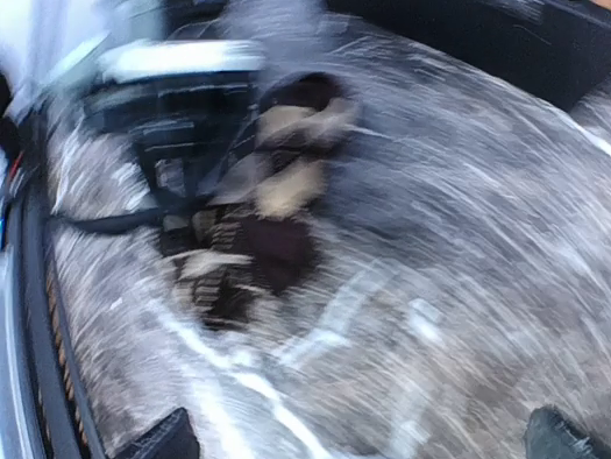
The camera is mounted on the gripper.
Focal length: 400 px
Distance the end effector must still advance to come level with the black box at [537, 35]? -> 18.2 cm
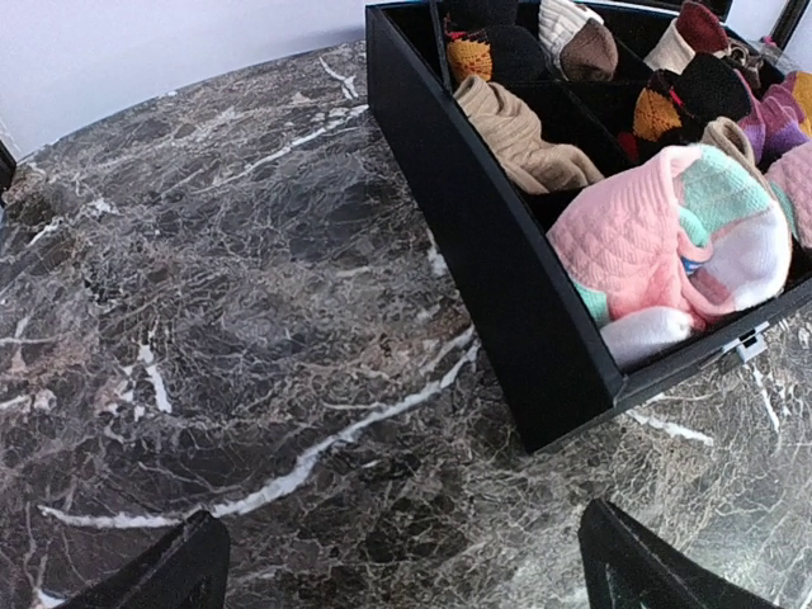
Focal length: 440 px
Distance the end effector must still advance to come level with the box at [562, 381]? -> 4.6 cm
